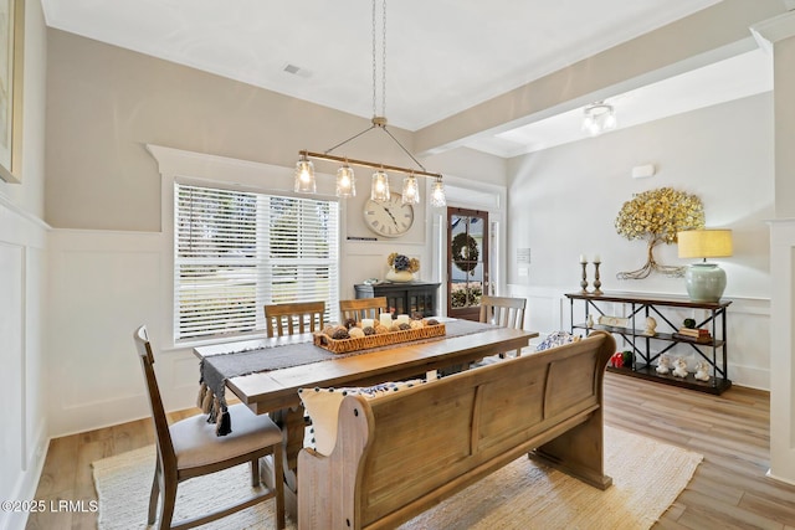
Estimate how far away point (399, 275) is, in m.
4.359
